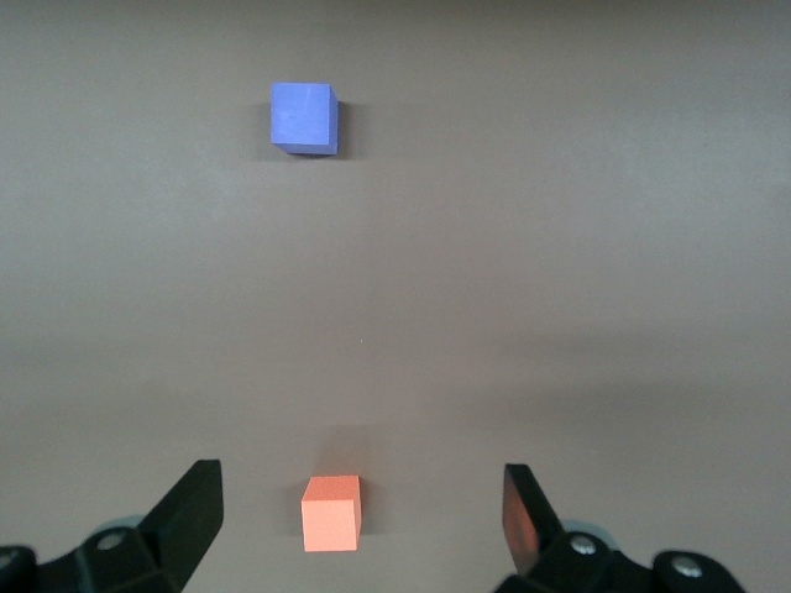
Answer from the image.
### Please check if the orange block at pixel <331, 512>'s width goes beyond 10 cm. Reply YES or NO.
NO

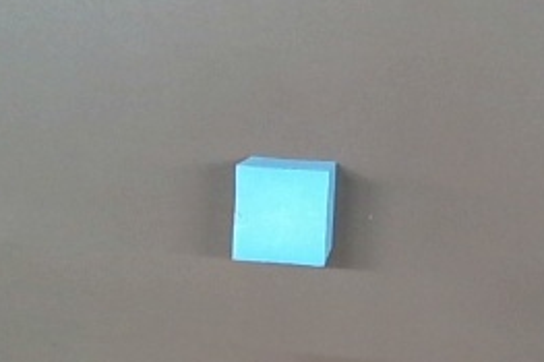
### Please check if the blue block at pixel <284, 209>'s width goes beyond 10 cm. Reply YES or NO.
NO

